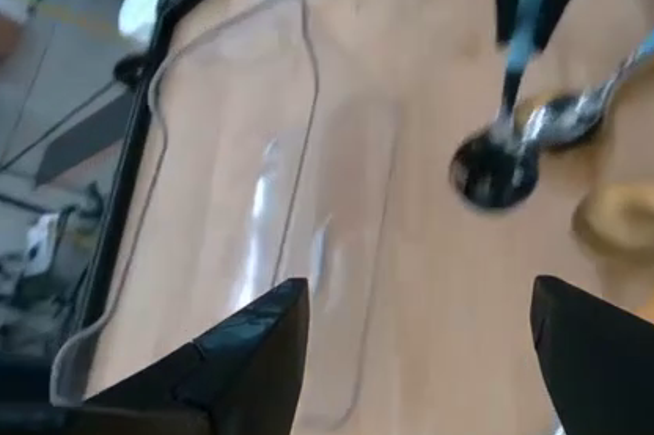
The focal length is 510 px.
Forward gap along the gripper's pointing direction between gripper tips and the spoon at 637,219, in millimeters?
104
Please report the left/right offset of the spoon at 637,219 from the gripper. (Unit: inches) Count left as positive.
-4.1
